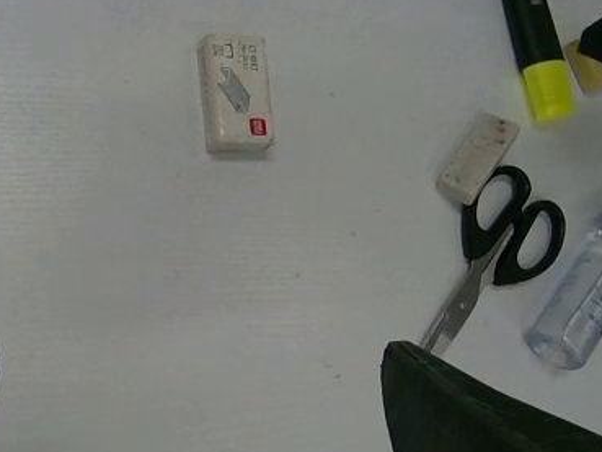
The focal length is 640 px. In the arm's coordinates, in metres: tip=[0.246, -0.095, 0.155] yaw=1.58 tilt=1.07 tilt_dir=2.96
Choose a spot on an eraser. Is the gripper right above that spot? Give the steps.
Eraser: pixel (488, 141)
Spot straight below the gripper: (92, 361)
Error right in the picture ≈ 0.206 m
Error up in the picture ≈ 0.120 m
Picture right, in the arm's axes = (cos(yaw), sin(yaw)) = (cos(1.58), sin(1.58)) = (-0.009, 1.000)
Picture up, in the arm's axes = (-sin(yaw), cos(yaw)) = (-1.000, -0.009)
Move = error right × picture right + error up × picture up = 0.206 × (-0.009, 1.000) + 0.120 × (-1.000, -0.009) = (-0.122, 0.205) m
Goal = tip + move = (0.246, -0.095) + (-0.122, 0.205) = (0.124, 0.110) m
Length of the move = √((-0.122)² + 0.205²) = 0.239 m
Lined up (within 0.02 m)? 0.239 ≥ 0.02, so no
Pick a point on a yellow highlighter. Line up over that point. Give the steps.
Yellow highlighter: pixel (529, 18)
Spot straight below the gripper: (92, 361)
Error right in the picture ≈ 0.241 m
Error up in the picture ≈ 0.199 m
Picture right, in the arm's axes = (cos(yaw), sin(yaw)) = (cos(1.58), sin(1.58)) = (-0.009, 1.000)
Picture up, in the arm's axes = (-sin(yaw), cos(yaw)) = (-1.000, -0.009)
Move = error right × picture right + error up × picture up = 0.241 × (-0.009, 1.000) + 0.199 × (-1.000, -0.009) = (-0.201, 0.239) m
Goal = tip + move = (0.246, -0.095) + (-0.201, 0.239) = (0.045, 0.144) m
Length of the move = √((-0.201)² + 0.239²) = 0.312 m
Already lined up (within 0.02 m)? 0.312 ≥ 0.02, so no
